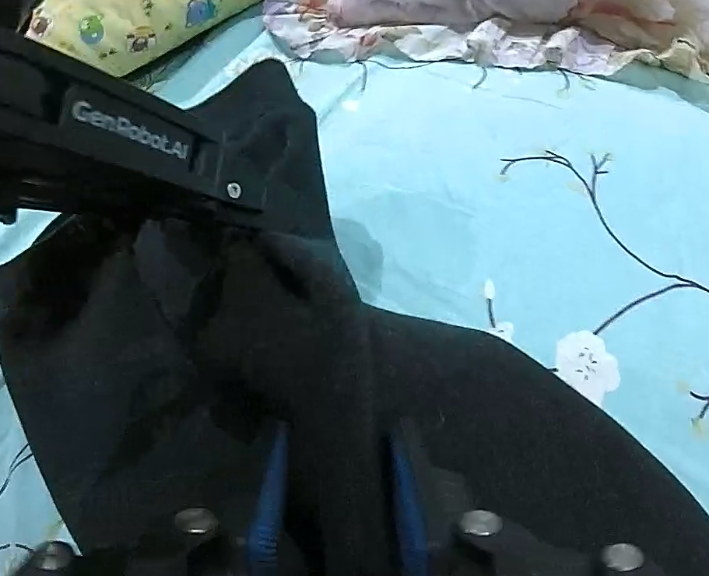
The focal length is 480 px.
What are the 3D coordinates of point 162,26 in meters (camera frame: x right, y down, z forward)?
(-0.171, -0.241, 0.363)

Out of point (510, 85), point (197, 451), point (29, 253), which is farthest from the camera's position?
point (510, 85)

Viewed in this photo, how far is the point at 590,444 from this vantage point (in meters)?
0.13

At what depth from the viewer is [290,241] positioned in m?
0.18

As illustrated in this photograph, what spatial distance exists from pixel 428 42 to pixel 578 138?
0.490ft

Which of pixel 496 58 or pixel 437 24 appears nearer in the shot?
pixel 496 58

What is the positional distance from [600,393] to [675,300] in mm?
54

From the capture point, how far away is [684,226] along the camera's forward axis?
178 millimetres

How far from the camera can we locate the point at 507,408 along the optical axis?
0.14 m

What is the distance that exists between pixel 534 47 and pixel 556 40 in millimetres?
17

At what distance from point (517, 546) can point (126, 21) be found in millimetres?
452

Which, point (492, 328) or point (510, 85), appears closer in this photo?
point (492, 328)

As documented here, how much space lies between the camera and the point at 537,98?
10.03 inches

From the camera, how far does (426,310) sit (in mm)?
193

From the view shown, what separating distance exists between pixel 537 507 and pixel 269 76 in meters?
0.20

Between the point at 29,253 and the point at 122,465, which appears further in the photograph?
the point at 29,253

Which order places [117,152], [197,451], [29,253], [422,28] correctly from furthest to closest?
[422,28] → [29,253] → [197,451] → [117,152]

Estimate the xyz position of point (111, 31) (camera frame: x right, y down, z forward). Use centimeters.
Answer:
(-21.0, -22.9, 33.7)

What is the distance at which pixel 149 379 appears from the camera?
0.19 m

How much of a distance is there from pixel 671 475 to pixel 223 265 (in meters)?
0.18

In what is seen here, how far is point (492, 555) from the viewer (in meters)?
0.07

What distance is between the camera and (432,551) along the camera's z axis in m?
0.07

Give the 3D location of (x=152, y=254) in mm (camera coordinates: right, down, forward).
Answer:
(-96, -16, 214)
